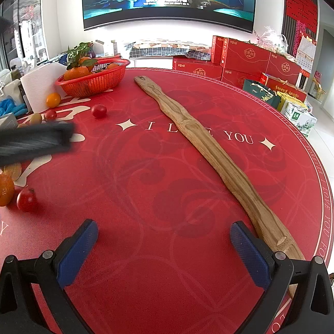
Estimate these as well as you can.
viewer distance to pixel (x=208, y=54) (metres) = 1.214
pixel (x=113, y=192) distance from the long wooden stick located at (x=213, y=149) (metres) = 0.106
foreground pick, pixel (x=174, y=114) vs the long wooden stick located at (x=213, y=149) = long wooden stick located at (x=213, y=149)
